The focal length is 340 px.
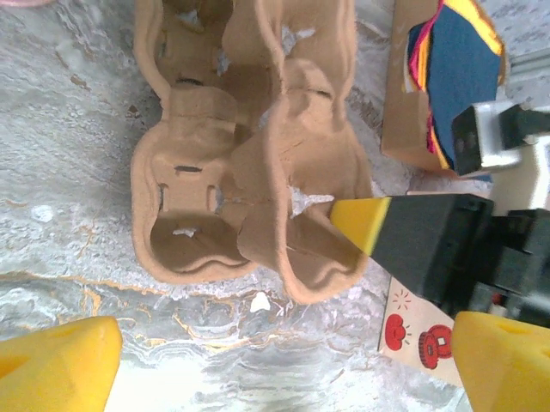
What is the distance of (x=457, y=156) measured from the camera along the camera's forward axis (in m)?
0.227

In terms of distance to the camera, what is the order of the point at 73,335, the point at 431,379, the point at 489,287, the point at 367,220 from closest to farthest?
the point at 73,335 → the point at 489,287 → the point at 367,220 → the point at 431,379

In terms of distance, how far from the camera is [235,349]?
0.285 metres

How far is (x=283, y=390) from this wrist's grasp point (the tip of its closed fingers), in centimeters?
26.9

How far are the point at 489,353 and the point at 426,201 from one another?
11.5 cm

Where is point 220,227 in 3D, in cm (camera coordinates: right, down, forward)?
(-4.6, 1.6, 26.6)

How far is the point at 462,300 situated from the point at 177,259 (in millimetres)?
165

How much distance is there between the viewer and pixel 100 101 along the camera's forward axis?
8.37 inches

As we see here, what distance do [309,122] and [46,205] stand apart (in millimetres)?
161

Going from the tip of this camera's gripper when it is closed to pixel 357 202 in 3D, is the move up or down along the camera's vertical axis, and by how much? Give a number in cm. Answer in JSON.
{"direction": "up", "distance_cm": 3.8}

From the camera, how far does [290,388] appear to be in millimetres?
328

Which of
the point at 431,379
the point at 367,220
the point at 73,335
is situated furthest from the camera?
the point at 431,379

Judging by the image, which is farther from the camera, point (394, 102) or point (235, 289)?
point (394, 102)

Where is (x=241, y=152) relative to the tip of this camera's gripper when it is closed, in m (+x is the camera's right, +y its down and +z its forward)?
(-0.021, -0.064, 0.088)

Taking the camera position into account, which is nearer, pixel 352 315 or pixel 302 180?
pixel 302 180

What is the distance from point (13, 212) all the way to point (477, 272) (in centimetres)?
25.3

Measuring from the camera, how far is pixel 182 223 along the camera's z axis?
0.249 m

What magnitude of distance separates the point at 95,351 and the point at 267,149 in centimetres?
9.6

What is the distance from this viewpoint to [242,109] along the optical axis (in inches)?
9.31

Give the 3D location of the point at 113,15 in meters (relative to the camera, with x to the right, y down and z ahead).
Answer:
(-0.107, -0.123, 0.215)

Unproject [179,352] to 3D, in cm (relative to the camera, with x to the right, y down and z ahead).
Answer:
(-7.6, 11.0, 25.4)

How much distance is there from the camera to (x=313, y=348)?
1.130 feet

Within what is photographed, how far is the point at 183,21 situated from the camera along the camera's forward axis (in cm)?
24.1

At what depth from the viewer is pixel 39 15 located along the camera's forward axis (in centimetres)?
19.2

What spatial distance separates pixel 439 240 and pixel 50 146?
0.229 m

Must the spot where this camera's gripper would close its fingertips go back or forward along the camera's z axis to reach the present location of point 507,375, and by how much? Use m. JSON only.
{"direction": "back", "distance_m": 0.021}
